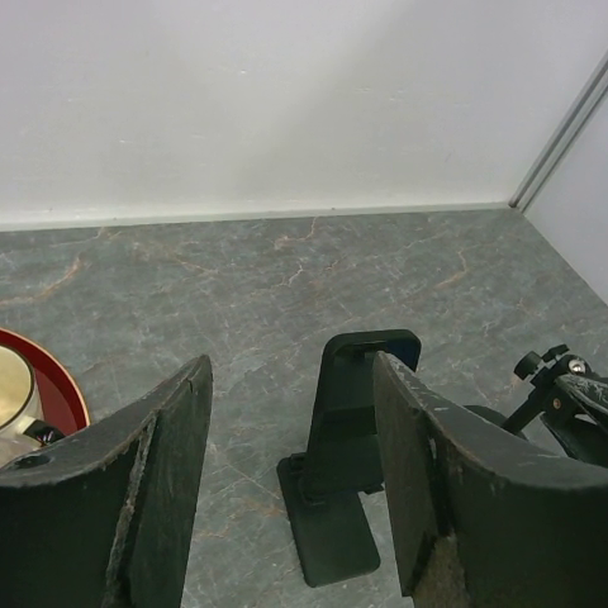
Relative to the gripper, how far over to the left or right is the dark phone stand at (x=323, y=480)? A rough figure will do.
right: 2 centimeters
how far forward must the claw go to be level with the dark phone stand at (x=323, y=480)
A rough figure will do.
6 centimeters
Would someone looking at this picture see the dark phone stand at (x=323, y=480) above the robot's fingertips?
no
